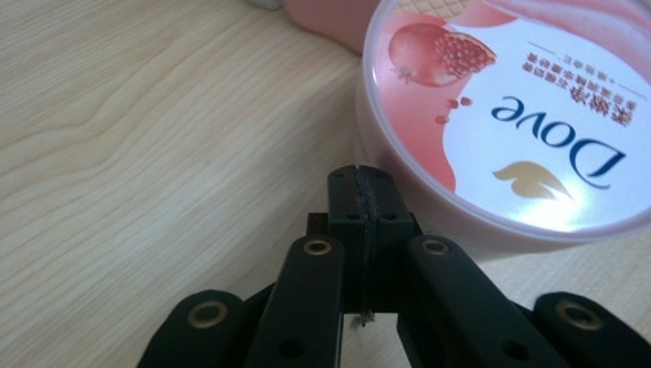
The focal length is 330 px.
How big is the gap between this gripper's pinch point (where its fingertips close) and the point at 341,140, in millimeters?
57

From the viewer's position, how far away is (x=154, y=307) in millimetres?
137

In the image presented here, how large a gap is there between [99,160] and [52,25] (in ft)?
0.300

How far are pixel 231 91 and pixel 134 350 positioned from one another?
4.89 inches

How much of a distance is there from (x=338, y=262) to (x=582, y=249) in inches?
5.42

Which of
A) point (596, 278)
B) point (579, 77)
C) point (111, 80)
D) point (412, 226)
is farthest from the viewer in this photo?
point (111, 80)

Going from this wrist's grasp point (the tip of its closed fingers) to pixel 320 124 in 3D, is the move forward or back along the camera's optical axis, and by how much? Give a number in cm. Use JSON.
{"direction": "forward", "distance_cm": 5.2}

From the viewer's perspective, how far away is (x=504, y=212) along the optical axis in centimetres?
8.6

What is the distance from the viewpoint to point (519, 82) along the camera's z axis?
0.090m

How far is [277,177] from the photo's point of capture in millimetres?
156

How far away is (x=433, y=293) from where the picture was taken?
0.060 meters

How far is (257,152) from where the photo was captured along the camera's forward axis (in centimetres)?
16.0

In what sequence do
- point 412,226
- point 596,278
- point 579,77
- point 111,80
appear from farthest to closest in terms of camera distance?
point 111,80, point 596,278, point 579,77, point 412,226

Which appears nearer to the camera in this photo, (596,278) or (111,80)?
(596,278)

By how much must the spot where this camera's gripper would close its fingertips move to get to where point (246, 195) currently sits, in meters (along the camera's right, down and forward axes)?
(-0.046, -0.002, 0.040)

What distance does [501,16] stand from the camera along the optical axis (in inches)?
3.78

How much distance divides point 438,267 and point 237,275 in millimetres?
99

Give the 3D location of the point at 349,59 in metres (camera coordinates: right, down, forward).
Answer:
(0.013, -0.067, 0.178)

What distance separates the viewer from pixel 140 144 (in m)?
0.161

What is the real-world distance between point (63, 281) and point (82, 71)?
0.108 metres

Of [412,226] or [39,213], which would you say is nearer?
[412,226]

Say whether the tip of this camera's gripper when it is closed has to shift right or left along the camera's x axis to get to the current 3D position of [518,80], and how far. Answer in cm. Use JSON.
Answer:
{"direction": "right", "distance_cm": 4.3}

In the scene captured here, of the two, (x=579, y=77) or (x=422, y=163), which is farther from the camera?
(x=579, y=77)

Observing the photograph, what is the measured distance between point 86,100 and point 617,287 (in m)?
0.263

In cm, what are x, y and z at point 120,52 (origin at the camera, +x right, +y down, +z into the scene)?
(-11.0, -7.1, 17.8)

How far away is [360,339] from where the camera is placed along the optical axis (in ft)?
0.439

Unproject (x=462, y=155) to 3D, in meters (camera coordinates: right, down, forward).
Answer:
(0.035, -0.007, 0.085)
